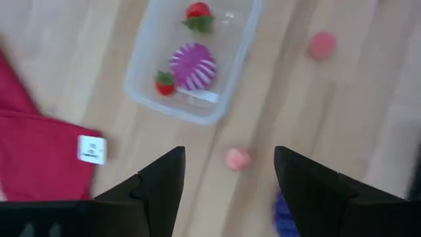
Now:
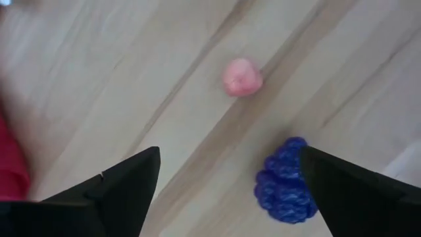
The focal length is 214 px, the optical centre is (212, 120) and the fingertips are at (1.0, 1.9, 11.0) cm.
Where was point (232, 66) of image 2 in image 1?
[228, 155]
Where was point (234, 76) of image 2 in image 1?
[231, 160]
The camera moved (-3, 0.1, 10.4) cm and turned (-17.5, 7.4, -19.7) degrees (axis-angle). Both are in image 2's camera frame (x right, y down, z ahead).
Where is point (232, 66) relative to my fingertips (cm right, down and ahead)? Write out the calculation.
Match in image 1: (228, 155)
Lens distortion: small
Without the rotation = (228, 155) rotated by (17.5, -7.4, 19.7) degrees = (199, 89)
Shift in x = 199 - 232 = -33 px
Pixels from centre = 199 - 212 = -13 px
Depth = (focal length * move right - pixels from centre * move ahead) / shift = (214 * (-3) - (-13) * 10.4) / (-33) = (-642 - (-135.2)) / (-33) = -506.8 / (-33) = 15.4 cm
Right of the camera = (x - centre x) * depth / focal length = (232 - 212) * 15.4 / 214 = 1.4 cm
Down from the camera = (y - centre y) * depth / focal length = (66 - 120) * 15.4 / 214 = -3.9 cm
From the fingertips = (right, down, depth) - fingertips = (1.4, -3.9, 15.4) - (1.0, 1.9, 11.0) = (0.4, -5.8, 4.4) cm
Between the fingers? no
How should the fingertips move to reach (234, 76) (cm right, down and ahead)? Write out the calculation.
Match in image 1: (231, 160)
Lens distortion: small
Without the rotation = (231, 160) rotated by (17.5, -7.4, 19.7) degrees = (200, 95)
Shift in x = 200 - 234 = -34 px
Pixels from centre = 200 - 212 = -12 px
Depth = (focal length * move right - pixels from centre * move ahead) / shift = (214 * (-3) - (-12) * 10.4) / (-34) = (-642 - (-124.8)) / (-34) = -517.2 / (-34) = 15.2 cm
Right of the camera = (x - centre x) * depth / focal length = (234 - 212) * 15.2 / 214 = 1.6 cm
Down from the camera = (y - centre y) * depth / focal length = (76 - 120) * 15.2 / 214 = -3.1 cm
From the fingertips = (right, down, depth) - fingertips = (1.6, -3.1, 15.2) - (1.0, 1.9, 11.0) = (0.6, -5.0, 4.2) cm
Between the fingers? no
